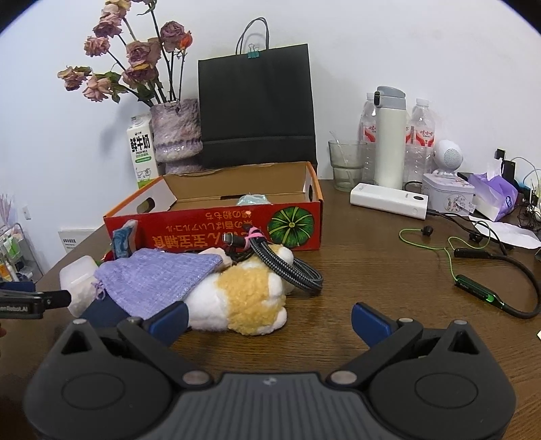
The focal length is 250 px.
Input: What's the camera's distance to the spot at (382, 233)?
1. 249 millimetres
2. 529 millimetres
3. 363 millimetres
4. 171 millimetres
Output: 3
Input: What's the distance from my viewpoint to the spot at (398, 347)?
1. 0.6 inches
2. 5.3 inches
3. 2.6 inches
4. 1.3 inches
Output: 3
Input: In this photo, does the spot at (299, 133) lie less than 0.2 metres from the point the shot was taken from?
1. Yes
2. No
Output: 2
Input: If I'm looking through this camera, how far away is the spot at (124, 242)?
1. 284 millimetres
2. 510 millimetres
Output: 1
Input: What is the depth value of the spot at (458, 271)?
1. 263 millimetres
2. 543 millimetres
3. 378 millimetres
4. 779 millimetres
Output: 1
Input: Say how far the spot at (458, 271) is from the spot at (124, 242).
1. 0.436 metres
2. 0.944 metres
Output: 1
